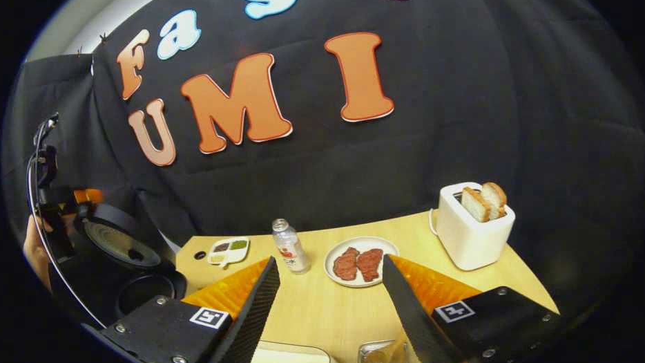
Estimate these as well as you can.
point (x=209, y=248) z distance from camera (inches):
31.4
point (x=440, y=121) z distance from camera (inches):
24.3
point (x=493, y=134) z distance from camera (inches):
23.8
point (x=203, y=272) z distance from camera (inches):
25.5
